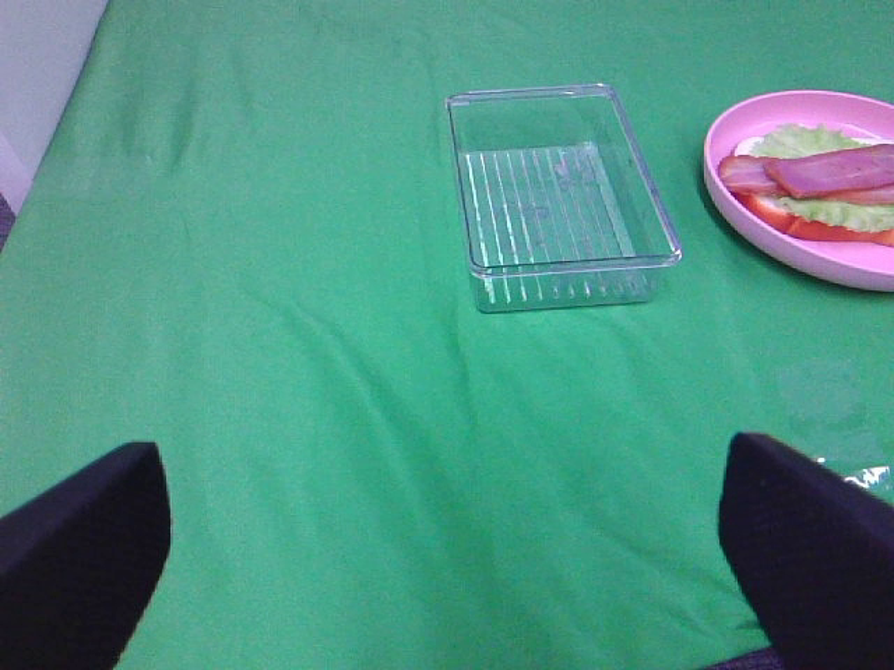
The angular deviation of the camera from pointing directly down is 37°.
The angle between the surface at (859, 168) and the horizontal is 20°.
